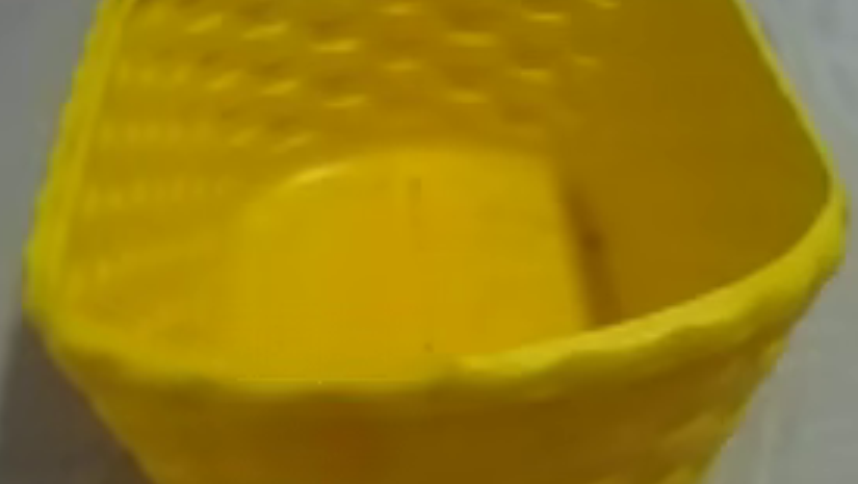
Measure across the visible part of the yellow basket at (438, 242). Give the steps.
True size ≈ 18.7 cm
Opposite edges: (30, 307), (824, 158)
Size in pixels = sqrt((824 - 30)^2 + (307 - 158)^2) = 808 px
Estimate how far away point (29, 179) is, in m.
0.465
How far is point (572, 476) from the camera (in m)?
0.266
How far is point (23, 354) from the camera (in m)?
0.394
